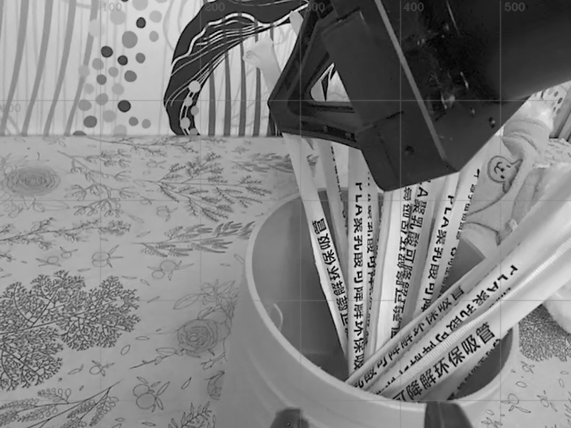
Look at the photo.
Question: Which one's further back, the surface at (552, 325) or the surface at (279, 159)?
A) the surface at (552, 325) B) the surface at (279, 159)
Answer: B

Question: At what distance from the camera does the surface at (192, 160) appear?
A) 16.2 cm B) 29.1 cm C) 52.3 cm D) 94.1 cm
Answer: C

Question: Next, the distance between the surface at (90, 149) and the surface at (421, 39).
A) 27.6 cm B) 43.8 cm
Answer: B

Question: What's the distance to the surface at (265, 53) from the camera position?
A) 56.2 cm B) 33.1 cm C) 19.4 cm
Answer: A

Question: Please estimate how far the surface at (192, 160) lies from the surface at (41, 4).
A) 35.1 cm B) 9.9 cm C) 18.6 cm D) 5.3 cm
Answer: C

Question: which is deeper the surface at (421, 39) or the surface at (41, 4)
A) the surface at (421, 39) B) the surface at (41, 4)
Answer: B

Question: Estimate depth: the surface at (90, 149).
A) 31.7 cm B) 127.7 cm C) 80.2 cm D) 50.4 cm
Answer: D

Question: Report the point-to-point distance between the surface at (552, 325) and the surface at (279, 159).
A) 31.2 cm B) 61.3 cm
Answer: A

